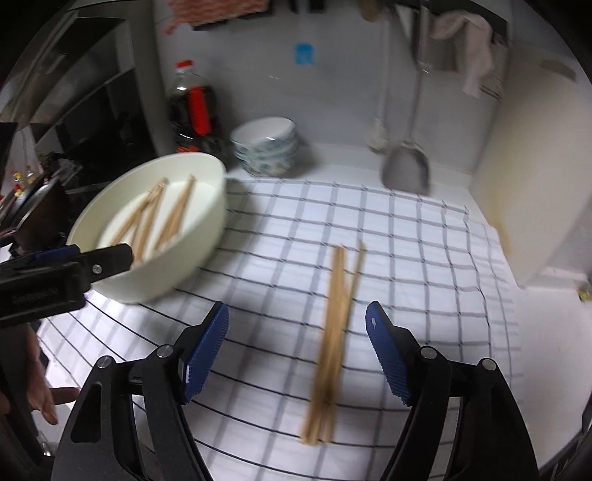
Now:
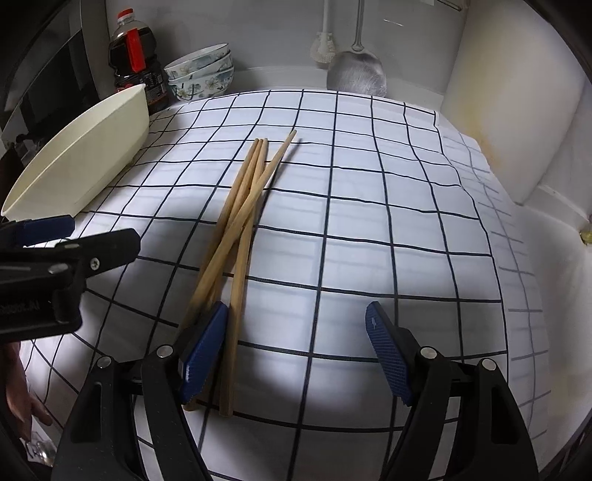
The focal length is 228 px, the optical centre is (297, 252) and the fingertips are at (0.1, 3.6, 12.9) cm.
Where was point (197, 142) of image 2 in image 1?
[278, 236]
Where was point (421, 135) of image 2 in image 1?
[454, 236]
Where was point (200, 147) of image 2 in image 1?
[282, 243]
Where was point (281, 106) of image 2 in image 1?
[348, 205]
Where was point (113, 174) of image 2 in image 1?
[204, 259]
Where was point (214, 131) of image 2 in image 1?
[291, 226]
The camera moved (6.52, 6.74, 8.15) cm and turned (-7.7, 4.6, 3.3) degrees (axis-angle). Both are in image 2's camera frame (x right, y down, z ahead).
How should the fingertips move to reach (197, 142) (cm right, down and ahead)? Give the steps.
In image 1: (278, 236)
Lens distortion: too large to triangulate
Depth by eye ≈ 22.7 cm
Right of the camera ≈ -11.8 cm
Down from the camera ≈ -13.0 cm
From the fingertips = (right, down, depth) - fingertips = (-11.8, -13.0, 22.7) - (0.1, 3.6, 12.9) = (-11.9, -16.6, 9.8) cm
Would the fingertips close on that exact spot? no
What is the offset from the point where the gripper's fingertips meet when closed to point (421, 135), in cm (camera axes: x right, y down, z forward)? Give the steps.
In image 1: (454, 236)
Lens distortion: too large to triangulate
Depth by eye ≈ 23.2 cm
Right of the camera ≈ 15.9 cm
Down from the camera ≈ -14.9 cm
From the fingertips = (right, down, depth) - fingertips = (15.9, -14.9, 23.2) - (0.1, 3.6, 12.9) = (15.8, -18.5, 10.3) cm
Would the fingertips close on that exact spot? no
